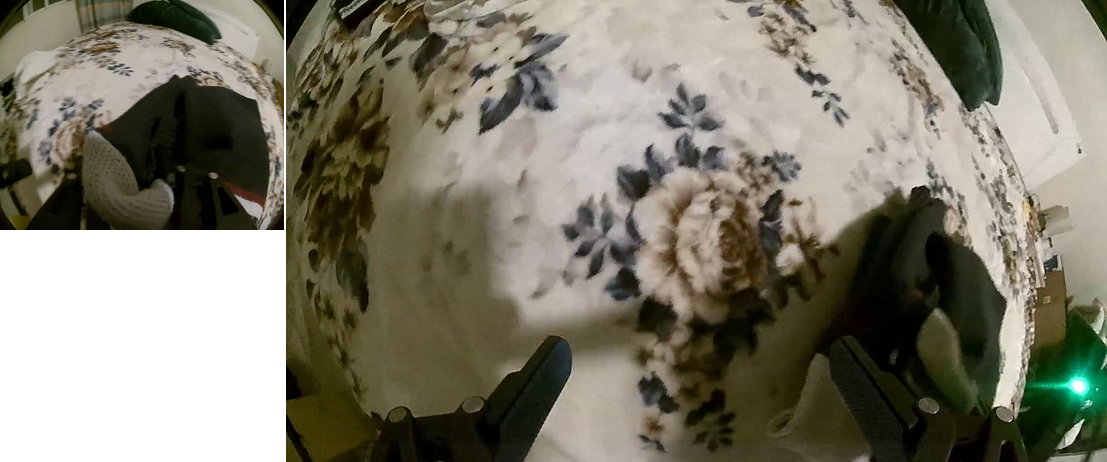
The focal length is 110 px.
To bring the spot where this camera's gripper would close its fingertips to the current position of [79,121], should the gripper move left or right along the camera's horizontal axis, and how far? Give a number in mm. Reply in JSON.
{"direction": "left", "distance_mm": 136}

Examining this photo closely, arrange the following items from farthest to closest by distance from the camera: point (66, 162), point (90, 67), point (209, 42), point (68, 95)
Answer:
point (209, 42)
point (90, 67)
point (68, 95)
point (66, 162)

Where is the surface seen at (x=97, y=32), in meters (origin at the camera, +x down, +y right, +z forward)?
(-0.656, -0.322, 0.570)

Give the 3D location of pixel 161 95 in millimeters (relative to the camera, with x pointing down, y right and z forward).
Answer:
(-42, 35, 181)

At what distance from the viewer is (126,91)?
256 millimetres

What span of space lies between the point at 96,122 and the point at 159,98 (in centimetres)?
13.3

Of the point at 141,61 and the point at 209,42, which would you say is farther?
the point at 209,42

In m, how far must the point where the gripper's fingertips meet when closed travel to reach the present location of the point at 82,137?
0.134

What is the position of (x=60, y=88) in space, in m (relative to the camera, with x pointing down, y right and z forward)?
(-0.098, -0.250, 0.262)

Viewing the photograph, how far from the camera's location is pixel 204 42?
0.566 metres

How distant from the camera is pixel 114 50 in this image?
38.1 centimetres

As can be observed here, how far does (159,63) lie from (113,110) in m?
0.231

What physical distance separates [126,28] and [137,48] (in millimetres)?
472

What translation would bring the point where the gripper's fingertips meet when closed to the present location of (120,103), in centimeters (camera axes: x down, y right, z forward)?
(-7.3, -4.6, 10.8)

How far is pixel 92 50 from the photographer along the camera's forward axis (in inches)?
15.39

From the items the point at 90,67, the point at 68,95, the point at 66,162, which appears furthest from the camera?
the point at 90,67

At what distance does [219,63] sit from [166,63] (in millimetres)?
323

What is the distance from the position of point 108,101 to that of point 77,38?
734mm

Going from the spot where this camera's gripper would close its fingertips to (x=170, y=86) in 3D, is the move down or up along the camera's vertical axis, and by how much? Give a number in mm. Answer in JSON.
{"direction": "up", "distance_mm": 103}

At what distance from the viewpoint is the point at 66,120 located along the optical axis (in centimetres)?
21.2

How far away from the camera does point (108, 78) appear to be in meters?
0.281

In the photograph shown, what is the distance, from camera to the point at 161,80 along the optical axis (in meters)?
0.283

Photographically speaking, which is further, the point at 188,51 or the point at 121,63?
the point at 188,51

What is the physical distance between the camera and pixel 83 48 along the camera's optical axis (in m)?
0.416

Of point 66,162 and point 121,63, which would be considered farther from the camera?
point 121,63

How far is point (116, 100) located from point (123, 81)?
0.064 meters

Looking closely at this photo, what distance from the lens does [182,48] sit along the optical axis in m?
0.424
